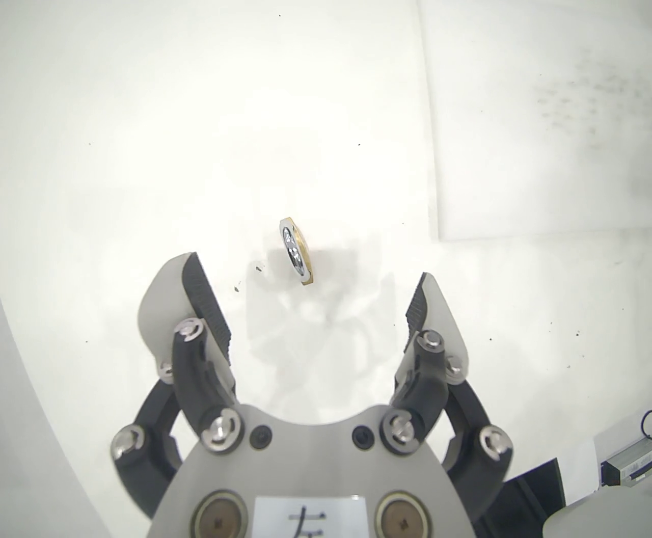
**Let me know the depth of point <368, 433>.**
About 6.1 centimeters

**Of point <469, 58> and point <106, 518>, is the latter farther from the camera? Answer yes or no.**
Yes

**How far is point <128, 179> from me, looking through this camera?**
About 18.7 centimeters

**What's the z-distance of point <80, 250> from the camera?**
About 19.0 centimeters

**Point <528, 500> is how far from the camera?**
About 20.6 centimeters

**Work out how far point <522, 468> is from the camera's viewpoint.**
About 20.4 centimeters

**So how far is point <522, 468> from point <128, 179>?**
About 42.6 centimeters

